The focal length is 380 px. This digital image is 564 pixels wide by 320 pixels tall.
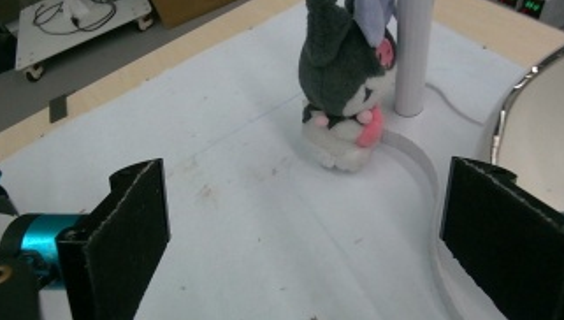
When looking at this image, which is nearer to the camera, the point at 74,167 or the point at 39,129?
the point at 74,167

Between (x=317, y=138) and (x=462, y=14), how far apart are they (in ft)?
0.710

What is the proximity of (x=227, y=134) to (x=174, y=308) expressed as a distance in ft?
0.487

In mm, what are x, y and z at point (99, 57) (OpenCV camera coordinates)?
(-828, -466, 1694)

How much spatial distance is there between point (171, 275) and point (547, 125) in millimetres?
234

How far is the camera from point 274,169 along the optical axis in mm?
293

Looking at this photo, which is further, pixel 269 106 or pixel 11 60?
pixel 11 60

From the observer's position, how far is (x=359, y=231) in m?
0.247

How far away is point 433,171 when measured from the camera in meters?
0.252

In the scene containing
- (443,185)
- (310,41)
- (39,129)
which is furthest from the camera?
(39,129)

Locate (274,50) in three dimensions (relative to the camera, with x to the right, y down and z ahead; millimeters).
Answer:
(-8, -112, 392)

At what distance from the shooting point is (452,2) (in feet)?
1.251

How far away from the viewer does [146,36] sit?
5.633 feet

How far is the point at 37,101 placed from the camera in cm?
157.1

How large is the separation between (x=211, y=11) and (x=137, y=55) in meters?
0.405

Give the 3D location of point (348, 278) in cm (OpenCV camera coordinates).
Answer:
(4.0, 7.1, 22.8)

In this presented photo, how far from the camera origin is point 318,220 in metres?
0.257

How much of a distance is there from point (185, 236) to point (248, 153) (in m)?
0.083

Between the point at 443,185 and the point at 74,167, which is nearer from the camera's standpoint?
the point at 443,185

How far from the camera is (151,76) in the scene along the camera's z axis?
1.443 feet

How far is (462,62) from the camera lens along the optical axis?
0.323 m

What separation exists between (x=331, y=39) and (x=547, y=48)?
224 mm

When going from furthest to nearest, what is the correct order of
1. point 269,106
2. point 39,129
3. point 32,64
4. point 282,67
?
point 32,64, point 39,129, point 282,67, point 269,106
